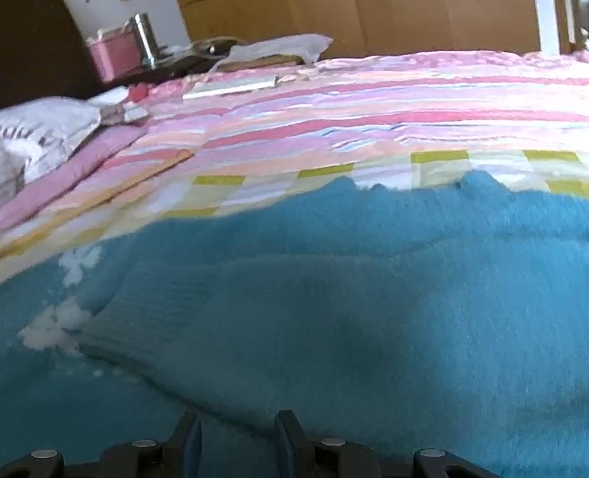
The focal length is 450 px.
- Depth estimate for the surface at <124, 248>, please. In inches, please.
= 12.6
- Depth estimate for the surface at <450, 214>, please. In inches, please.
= 11.2
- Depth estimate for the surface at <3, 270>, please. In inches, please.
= 16.0
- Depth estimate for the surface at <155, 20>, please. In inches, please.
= 74.7
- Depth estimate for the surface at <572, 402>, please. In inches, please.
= 5.7
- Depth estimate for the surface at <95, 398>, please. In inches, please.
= 7.8
